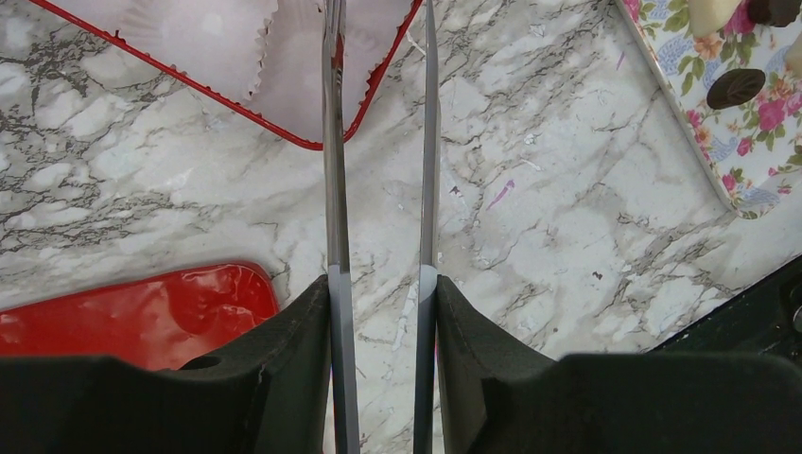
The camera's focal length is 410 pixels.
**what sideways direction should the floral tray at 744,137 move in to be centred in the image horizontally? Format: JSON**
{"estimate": "left"}

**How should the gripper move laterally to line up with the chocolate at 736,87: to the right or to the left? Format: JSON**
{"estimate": "right"}

